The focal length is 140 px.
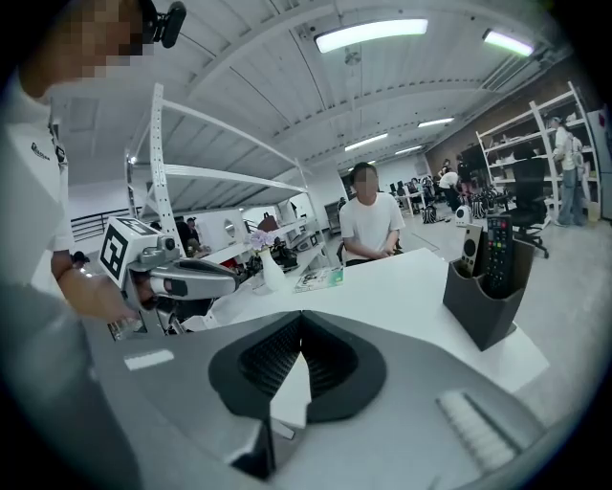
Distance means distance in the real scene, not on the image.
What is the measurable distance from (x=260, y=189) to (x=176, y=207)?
0.732 metres

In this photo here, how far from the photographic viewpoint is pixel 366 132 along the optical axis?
342.4 cm

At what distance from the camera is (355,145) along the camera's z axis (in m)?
3.319

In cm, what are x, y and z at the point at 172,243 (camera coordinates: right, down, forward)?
(-18.9, 0.6, 16.7)

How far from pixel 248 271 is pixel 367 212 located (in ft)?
8.361

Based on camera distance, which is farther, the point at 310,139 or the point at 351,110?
the point at 310,139

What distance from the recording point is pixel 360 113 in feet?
8.065

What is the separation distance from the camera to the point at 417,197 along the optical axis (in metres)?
4.082

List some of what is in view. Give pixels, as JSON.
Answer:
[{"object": "holder", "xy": [481, 304]}, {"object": "dark remote", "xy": [496, 252]}]

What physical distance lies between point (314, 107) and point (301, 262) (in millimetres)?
2662

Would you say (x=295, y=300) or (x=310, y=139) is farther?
(x=310, y=139)

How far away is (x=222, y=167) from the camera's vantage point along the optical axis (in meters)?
1.342

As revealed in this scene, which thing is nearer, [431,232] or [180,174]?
[180,174]

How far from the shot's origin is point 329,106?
2.108 meters

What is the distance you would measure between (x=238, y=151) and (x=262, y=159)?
372mm

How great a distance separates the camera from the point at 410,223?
136.94 inches

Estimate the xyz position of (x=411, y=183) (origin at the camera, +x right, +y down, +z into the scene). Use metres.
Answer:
(3.445, -1.793, 3.843)

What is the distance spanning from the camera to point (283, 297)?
587 millimetres
